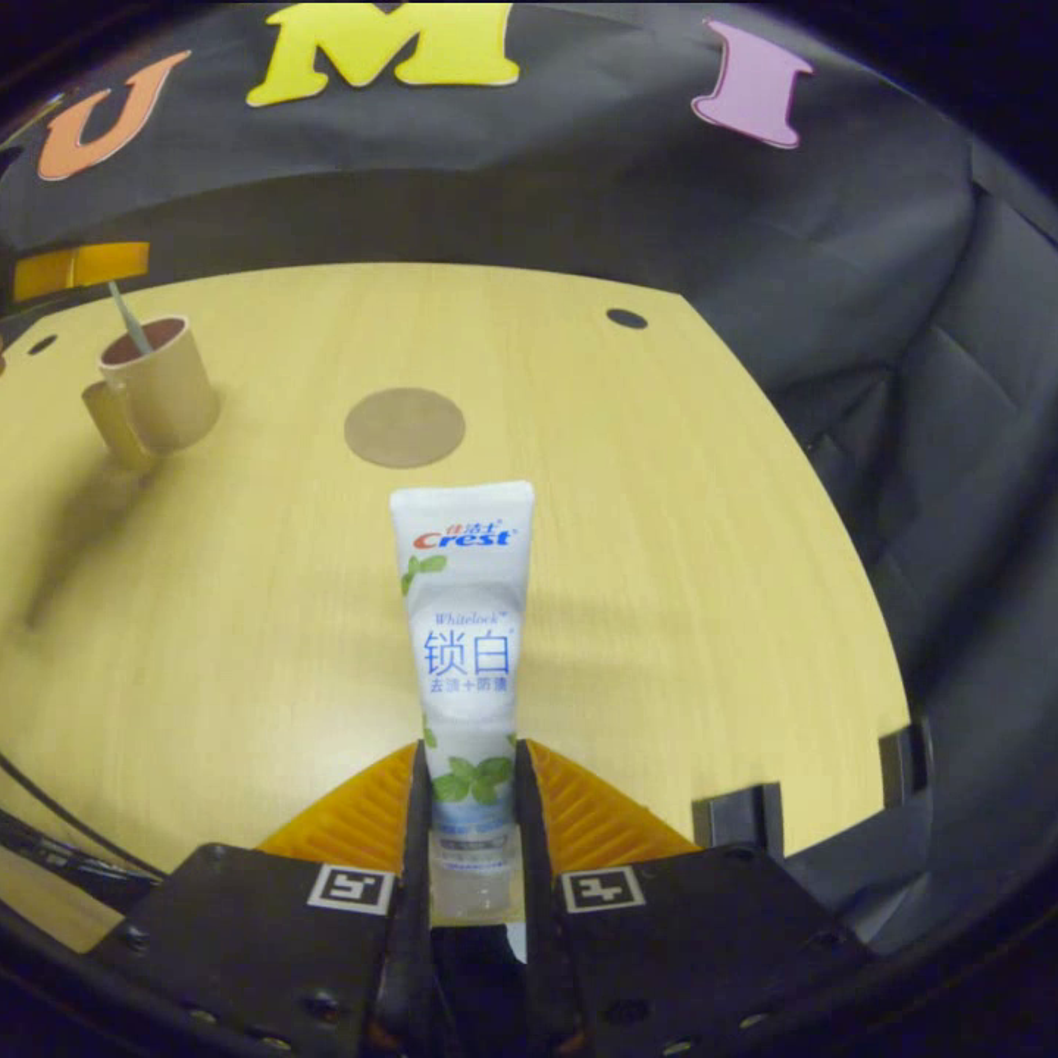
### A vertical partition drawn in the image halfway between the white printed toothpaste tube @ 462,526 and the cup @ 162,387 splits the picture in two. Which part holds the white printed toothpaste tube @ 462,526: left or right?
Right.

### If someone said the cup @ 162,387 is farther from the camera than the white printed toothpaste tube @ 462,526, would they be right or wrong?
Right.

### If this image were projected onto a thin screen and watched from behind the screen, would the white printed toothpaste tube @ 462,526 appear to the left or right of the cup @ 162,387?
Left.

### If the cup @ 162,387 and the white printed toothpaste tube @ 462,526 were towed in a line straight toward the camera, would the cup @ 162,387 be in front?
No.

